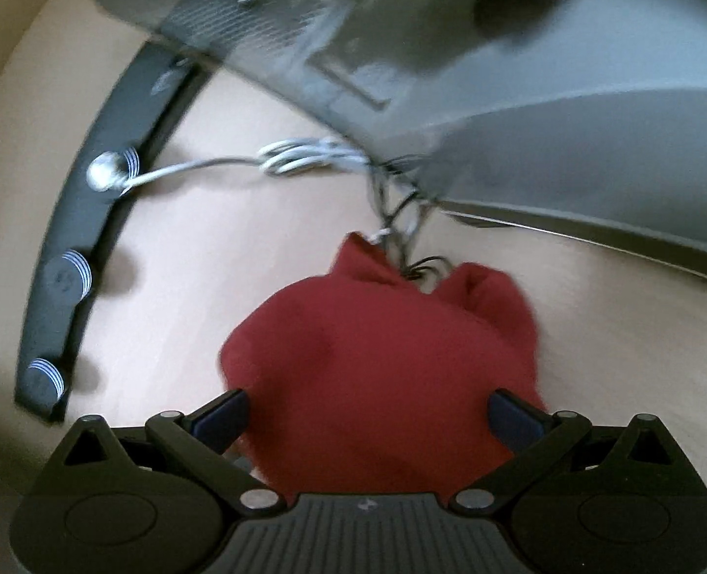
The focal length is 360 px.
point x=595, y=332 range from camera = 7 in
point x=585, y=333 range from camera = 7 in
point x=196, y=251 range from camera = 15 in
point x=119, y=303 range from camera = 14 in
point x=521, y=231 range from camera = 10 in
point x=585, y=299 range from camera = 7 in
